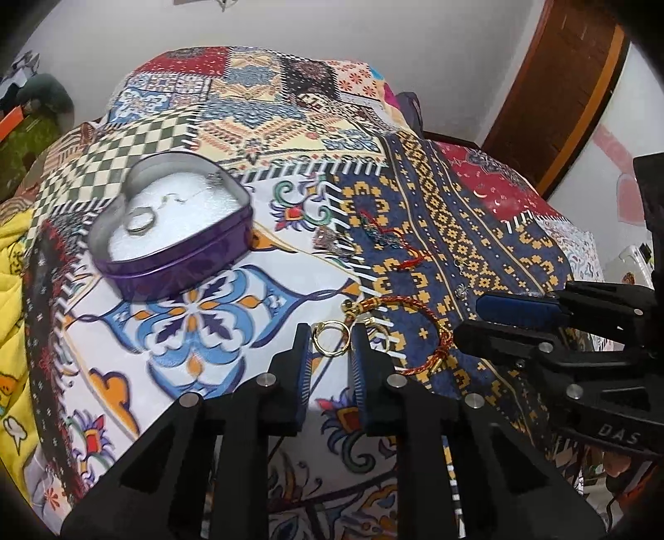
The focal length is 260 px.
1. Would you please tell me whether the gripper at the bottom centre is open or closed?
Mostly closed, with a small gap
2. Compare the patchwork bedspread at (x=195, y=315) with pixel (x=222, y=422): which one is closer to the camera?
pixel (x=222, y=422)
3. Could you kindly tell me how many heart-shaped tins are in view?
One
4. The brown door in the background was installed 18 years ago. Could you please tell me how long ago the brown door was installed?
The brown door was installed 18 years ago.
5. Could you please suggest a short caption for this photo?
Jewellery laid out on patchwork fabric
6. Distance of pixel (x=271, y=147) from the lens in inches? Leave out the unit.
7.3
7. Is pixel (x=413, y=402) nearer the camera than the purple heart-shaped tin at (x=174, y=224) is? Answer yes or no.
yes
